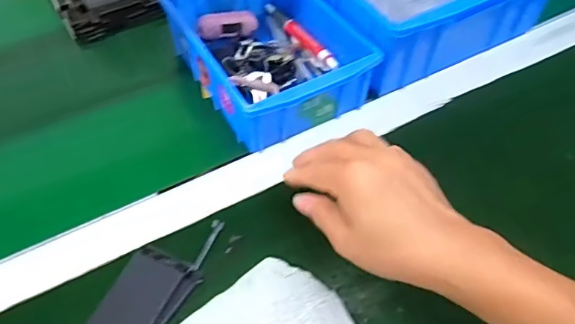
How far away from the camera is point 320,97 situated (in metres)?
0.426

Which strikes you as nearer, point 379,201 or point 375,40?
point 379,201

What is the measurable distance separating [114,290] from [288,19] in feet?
1.069

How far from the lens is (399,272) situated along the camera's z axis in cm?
30.1

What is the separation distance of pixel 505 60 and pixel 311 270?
342mm

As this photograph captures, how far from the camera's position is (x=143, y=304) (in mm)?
341

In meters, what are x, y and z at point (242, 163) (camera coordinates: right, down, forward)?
(-0.040, 0.001, 0.436)

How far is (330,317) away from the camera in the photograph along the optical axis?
344mm

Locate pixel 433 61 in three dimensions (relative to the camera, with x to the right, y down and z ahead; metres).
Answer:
(0.135, -0.093, 0.486)

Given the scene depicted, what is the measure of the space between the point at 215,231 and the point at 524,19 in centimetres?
37.2

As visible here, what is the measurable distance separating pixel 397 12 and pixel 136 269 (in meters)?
0.298

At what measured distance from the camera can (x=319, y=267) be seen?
369mm

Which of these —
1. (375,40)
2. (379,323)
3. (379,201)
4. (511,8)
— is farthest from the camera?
(511,8)

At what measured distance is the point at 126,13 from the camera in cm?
56.5

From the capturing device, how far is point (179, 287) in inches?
13.85

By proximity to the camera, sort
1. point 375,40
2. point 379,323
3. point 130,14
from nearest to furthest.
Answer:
point 379,323
point 375,40
point 130,14

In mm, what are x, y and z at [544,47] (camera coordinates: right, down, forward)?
(260, -116, 543)

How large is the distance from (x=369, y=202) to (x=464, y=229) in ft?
0.184

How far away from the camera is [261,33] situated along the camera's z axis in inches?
21.18

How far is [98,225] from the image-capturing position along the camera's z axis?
0.390 meters

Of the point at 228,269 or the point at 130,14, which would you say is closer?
the point at 228,269

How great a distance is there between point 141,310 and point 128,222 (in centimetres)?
8.4

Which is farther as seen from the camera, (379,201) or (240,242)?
(240,242)
